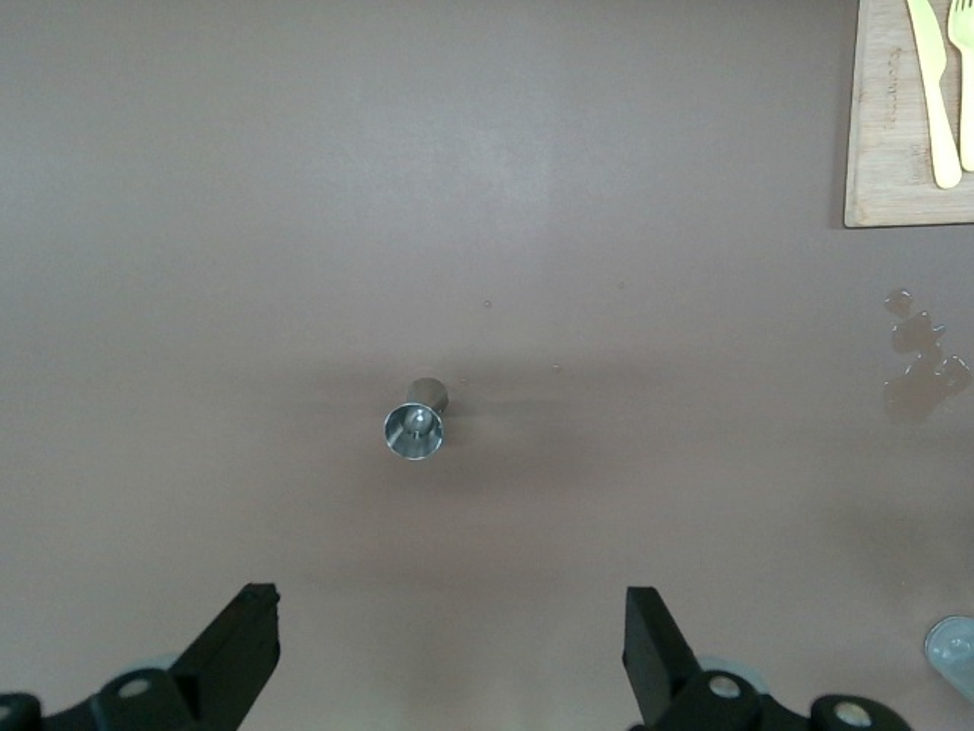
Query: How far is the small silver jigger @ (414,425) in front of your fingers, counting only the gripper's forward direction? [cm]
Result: approximately 32.7 cm
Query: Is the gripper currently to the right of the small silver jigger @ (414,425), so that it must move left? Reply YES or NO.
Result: YES
